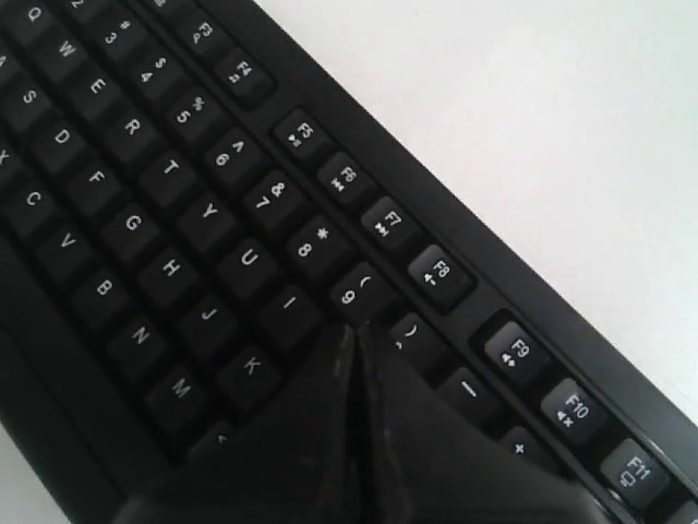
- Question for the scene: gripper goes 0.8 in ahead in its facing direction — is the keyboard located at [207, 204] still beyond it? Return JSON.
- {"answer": true}
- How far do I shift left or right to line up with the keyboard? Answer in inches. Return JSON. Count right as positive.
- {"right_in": -1.6}
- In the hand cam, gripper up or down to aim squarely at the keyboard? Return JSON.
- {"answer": "up"}
